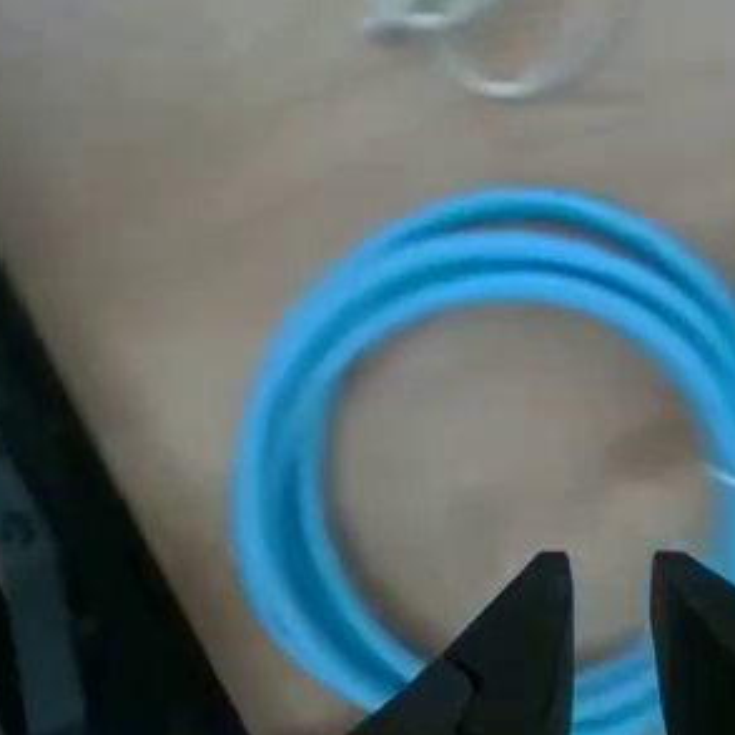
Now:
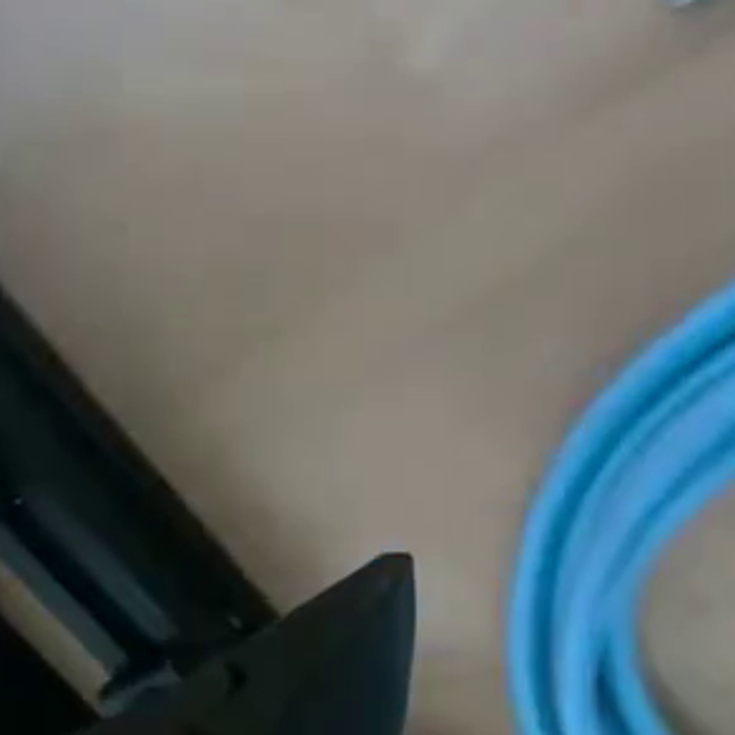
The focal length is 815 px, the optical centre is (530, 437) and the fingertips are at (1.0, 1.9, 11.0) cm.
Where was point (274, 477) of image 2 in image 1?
[113, 331]
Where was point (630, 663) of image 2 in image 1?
[314, 487]
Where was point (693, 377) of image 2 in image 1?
[349, 280]
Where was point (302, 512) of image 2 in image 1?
[130, 361]
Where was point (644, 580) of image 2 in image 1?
[322, 420]
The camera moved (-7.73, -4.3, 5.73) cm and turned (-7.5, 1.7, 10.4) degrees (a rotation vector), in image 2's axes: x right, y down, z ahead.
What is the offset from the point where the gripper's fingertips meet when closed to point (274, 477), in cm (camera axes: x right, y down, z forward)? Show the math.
Same point in image 1: (113, 331)
Lens distortion: small
Without the rotation = (113, 331) rotated by (7.5, -1.7, -10.4) degrees = (51, 301)
Parallax in x = 51 - 274 = -223 px
Pixels from centre = 51 - 530 = -479 px
Depth = (focal length · move right - pixels from centre · move ahead) / parallax = (815 · (-7.73) - (-479) · 5.73) / (-223) = (-6299.95 - (-2744.67)) / (-223) = -3555.28 / (-223) = 15.9 cm
Right of the camera = (x - centre x) · depth / focal length = (274 - 530) · 15.9 / 815 = -5.0 cm
Down from the camera = (y - centre y) · depth / focal length = (477 - 437) · 15.9 / 815 = 0.8 cm
Offset = (right, down, depth) - fingertips = (-5.0, 0.8, 15.9) - (1.0, 1.9, 11.0) = (-6.0, -1.1, 4.9) cm
Between the fingers? no
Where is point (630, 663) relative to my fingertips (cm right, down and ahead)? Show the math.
Same point in image 1: (314, 487)
Lens distortion: small
Without the rotation = (314, 487) rotated by (7.5, -1.7, -10.4) degrees = (292, 421)
Parallax in x = 292 - 630 = -338 px
Pixels from centre = 292 - 530 = -238 px
Depth = (focal length · move right - pixels from centre · move ahead) / parallax = (815 · (-7.73) - (-238) · 5.73) / (-338) = (-6299.95 - (-1363.74)) / (-338) = -4936.21 / (-338) = 14.6 cm
Right of the camera = (x - centre x) · depth / focal length = (630 - 530) · 14.6 / 815 = 1.8 cm
Down from the camera = (y - centre y) · depth / focal length = (663 - 437) · 14.6 / 815 = 4.0 cm
Offset = (right, down, depth) - fingertips = (1.8, 4.0, 14.6) - (1.0, 1.9, 11.0) = (0.8, 2.1, 3.6) cm
Between the fingers? no
